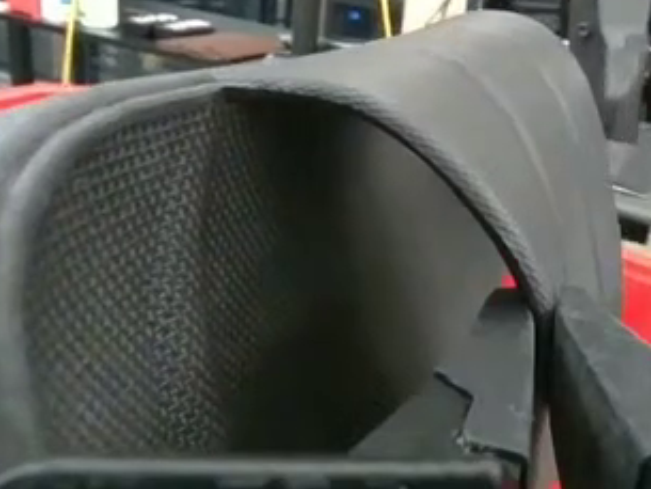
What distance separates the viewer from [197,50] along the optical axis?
6.919 feet

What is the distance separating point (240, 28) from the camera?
2444 mm

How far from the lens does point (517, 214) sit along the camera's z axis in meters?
0.096

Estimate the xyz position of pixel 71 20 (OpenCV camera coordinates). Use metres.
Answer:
(-0.777, -0.709, 2.339)

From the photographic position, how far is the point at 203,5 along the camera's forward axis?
12.188ft

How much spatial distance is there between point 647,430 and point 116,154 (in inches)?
3.15

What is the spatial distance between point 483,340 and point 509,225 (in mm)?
19

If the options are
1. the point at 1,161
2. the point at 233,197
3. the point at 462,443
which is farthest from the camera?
the point at 233,197

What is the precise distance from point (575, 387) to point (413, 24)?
4.407ft

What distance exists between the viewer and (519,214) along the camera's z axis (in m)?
0.097

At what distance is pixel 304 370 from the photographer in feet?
0.488

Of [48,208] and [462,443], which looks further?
[48,208]

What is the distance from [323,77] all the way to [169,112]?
0.024m

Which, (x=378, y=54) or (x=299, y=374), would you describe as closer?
(x=378, y=54)

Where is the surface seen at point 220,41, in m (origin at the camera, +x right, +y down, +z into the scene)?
(-0.315, -0.637, 2.245)

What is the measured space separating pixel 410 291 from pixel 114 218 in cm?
7.0

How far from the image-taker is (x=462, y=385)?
7.2 cm

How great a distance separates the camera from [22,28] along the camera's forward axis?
2.800 meters

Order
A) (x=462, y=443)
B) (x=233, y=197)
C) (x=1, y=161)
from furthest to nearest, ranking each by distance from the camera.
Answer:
(x=233, y=197), (x=1, y=161), (x=462, y=443)

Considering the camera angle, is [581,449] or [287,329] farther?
[287,329]

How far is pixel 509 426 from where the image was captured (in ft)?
0.207

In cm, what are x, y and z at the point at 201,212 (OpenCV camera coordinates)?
(-2.0, -0.6, 12.3)

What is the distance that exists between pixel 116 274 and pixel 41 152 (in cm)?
2.1
